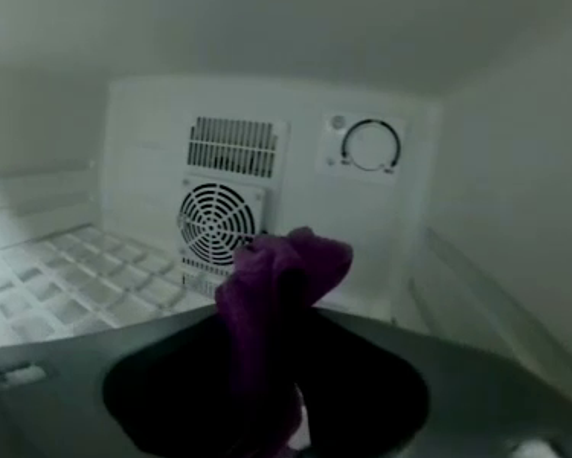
The spot at pixel (139, 124) to the round fan grille at (220, 220), how far? Use a full sentence. If something is missing from the image, reply "none".
Answer: The distance separating the spot at pixel (139, 124) and the round fan grille at (220, 220) is roughly 14.1 centimeters.
How far is it from the spot at pixel (295, 86) over to the purple cloth at (272, 287)? Use a full sentence. If something is missing from the image, reply "none".
Answer: The 3D distance between the spot at pixel (295, 86) and the purple cloth at (272, 287) comes to 15.0 centimeters.
I want the one farther from the camera, the spot at pixel (400, 87) or the back wall at (147, 127). Use a full sentence. If something is missing from the image, reply "none".
Answer: Of the spot at pixel (400, 87) and the back wall at (147, 127), the one with the larger depth is the back wall at (147, 127).
Tell me the distance between the spot at pixel (446, 67) and the spot at pixel (382, 290). Reply in plain English.
Answer: Straight-line distance, the spot at pixel (446, 67) to the spot at pixel (382, 290): 16.8 centimeters.
Point to the white grid shelf, then give the depth in centimeters. If something is missing from the image, reply "none".
Answer: (63, 270), 16.0 centimeters
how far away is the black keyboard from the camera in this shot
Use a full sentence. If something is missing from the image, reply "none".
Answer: none
